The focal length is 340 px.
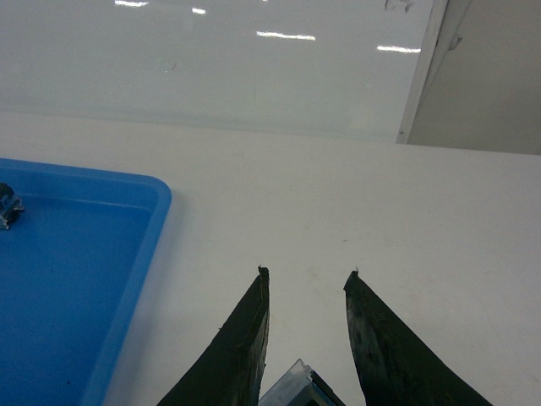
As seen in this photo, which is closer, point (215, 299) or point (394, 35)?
point (215, 299)

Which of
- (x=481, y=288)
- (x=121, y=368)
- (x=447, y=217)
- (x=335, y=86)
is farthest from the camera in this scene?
(x=335, y=86)

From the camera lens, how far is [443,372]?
0.216ft

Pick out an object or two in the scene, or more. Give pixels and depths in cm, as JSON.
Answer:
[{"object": "worktop", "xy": [381, 212], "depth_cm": 42.0}]

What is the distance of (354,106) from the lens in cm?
51.8

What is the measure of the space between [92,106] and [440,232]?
505 mm

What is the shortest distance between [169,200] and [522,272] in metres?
0.398

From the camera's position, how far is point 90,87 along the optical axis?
1.563 feet

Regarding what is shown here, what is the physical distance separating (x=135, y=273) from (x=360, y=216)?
25.8cm

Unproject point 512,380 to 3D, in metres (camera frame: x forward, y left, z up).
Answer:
(0.298, -0.207, -0.148)

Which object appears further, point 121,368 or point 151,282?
point 151,282

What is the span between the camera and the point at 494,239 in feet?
1.354

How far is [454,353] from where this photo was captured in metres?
0.309

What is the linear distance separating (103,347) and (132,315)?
0.095 feet

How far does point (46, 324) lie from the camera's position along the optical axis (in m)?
0.277

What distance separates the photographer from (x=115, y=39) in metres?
0.445

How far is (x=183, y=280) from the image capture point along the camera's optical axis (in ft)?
1.056

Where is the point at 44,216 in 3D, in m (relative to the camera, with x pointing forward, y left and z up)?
(0.347, 0.239, -0.004)
